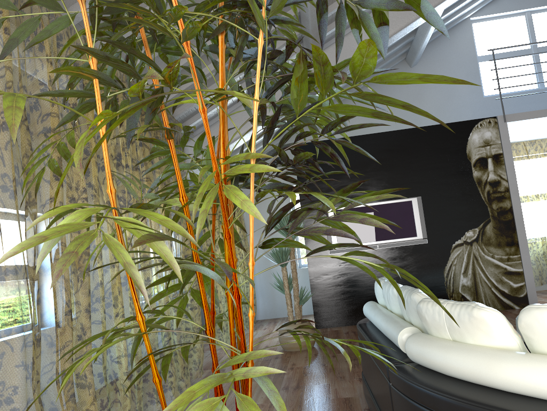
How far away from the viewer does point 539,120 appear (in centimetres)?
659

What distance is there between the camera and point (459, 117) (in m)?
8.24

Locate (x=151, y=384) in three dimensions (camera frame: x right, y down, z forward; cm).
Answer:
(-171, 250, 664)

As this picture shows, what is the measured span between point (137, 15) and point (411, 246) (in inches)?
232

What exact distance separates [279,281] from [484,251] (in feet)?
9.62

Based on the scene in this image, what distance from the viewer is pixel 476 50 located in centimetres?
843

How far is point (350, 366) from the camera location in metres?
1.05

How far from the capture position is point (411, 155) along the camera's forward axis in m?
6.60

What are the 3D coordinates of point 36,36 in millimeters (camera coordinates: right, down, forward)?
(-600, -427, 1200)

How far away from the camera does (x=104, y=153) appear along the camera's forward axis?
99 cm

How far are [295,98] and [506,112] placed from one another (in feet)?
27.9

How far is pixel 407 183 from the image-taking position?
6.57m

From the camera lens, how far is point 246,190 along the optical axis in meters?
8.50

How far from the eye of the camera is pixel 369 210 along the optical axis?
6.54 meters

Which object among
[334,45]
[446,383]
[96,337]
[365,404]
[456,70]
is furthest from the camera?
[456,70]

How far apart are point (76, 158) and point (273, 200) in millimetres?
586

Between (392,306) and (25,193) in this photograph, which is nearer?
(25,193)

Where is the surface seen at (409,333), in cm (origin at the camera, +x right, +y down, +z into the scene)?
(61, 58, 213)

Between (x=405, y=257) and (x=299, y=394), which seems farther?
(x=405, y=257)

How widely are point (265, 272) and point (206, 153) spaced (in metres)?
7.25

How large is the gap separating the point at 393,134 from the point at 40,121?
505cm

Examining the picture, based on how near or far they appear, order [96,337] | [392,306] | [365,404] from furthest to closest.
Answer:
[365,404] > [392,306] > [96,337]

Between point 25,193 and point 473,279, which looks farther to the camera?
point 473,279
